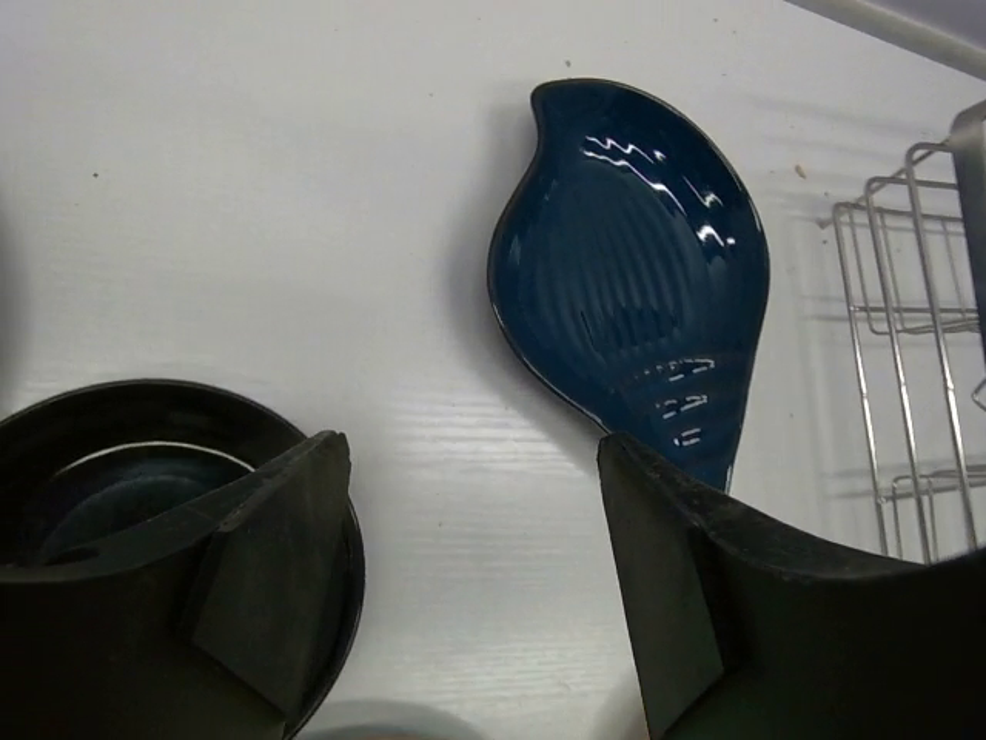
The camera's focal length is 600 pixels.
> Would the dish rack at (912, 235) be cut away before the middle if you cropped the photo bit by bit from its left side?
No.
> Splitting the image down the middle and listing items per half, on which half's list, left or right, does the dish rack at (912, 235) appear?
Right.
